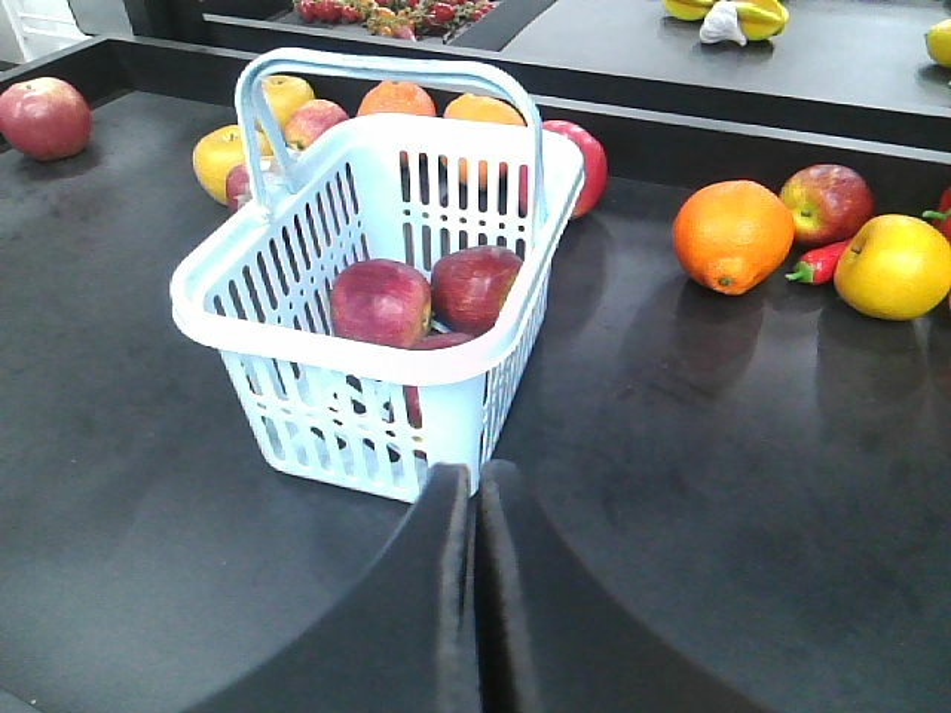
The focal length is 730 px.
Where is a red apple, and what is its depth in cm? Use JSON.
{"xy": [45, 115], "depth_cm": 82.4}
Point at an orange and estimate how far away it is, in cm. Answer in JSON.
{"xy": [734, 229], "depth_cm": 59.8}
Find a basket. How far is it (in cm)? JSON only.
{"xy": [381, 189], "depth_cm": 59.8}
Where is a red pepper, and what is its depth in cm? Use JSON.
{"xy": [818, 263], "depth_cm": 63.4}
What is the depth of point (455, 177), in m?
0.58
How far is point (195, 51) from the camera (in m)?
0.96
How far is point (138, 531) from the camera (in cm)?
46.8
